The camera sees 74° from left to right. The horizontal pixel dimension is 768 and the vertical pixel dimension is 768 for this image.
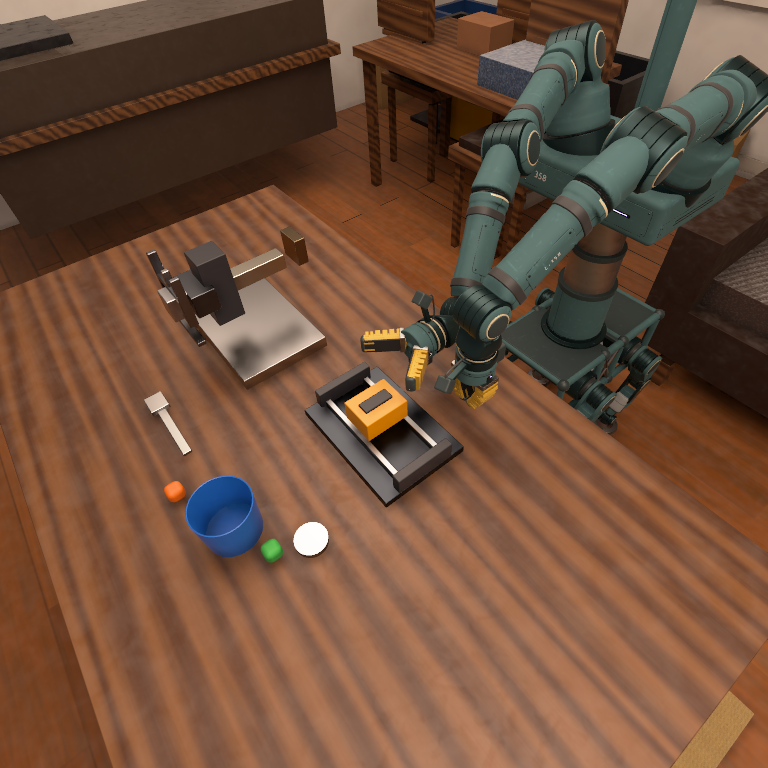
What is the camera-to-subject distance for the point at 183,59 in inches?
91.77

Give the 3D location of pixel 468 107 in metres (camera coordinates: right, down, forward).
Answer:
(0.518, -1.695, 3.101)

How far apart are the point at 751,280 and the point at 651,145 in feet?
4.215

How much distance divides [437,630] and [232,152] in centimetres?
270.9

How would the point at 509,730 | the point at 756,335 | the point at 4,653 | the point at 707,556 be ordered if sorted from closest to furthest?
the point at 509,730 < the point at 707,556 < the point at 4,653 < the point at 756,335

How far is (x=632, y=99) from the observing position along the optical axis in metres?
2.903

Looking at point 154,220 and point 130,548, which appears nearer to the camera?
point 130,548

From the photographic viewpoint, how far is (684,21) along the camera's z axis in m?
0.972

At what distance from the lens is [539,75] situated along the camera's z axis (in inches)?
40.40

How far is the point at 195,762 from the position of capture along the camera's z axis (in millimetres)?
640

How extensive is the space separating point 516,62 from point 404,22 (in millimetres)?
941

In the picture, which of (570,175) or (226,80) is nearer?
(570,175)

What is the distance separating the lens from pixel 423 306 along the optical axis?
0.870 meters

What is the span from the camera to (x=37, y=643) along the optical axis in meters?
1.527

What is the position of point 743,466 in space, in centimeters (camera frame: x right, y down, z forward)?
(127.9, 29.3, 179.9)

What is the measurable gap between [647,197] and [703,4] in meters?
2.761

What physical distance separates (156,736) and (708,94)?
1.237 meters

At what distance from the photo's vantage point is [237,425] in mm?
986

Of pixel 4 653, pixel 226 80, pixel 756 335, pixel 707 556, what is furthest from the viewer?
pixel 226 80

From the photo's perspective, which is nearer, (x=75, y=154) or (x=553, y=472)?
(x=553, y=472)

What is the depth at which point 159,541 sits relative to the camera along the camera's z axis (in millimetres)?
837

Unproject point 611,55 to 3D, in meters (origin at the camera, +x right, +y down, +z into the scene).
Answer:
(0.905, -1.307, 2.012)

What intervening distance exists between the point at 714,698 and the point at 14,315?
1567mm
